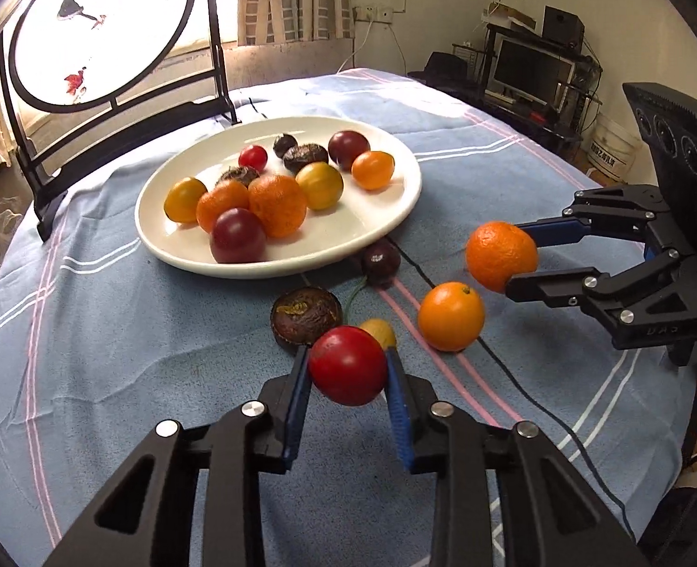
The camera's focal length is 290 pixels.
**Question:** Locate the monitor with one point.
**Answer:** column 533, row 76

**Question:** Locate the blue striped tablecloth with one point.
**Answer:** column 117, row 351

**Question:** how much further back is the spot at pixel column 484, row 185 compared to the spot at pixel column 119, row 270
**Answer:** Close to 88 mm.

**Question:** Locate a red tomato and estimate the distance from the camera (millimeters).
**Answer:** column 348, row 365, 98 mm

**Question:** Give a pixel on the white plate, and its distance along the optical axis in millimeters.
**Answer:** column 276, row 267, 151 mm

**Question:** What's the distance to the spot at pixel column 407, row 436 from the camera position?
**Answer:** 71 mm or so.

